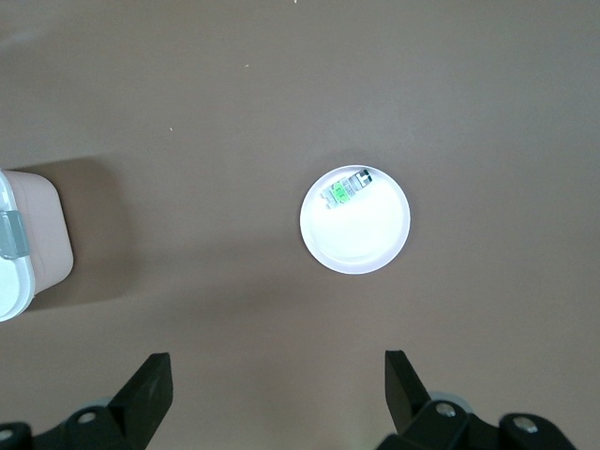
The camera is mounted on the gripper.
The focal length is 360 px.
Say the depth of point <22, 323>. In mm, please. ~676 millimetres
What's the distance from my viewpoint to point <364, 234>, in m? ~0.630 metres
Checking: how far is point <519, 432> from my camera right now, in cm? ~9.2 centimetres
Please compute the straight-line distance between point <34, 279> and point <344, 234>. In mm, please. ~478 millimetres
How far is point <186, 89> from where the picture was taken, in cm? ~60.9 centimetres
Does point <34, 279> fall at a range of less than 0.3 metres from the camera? No
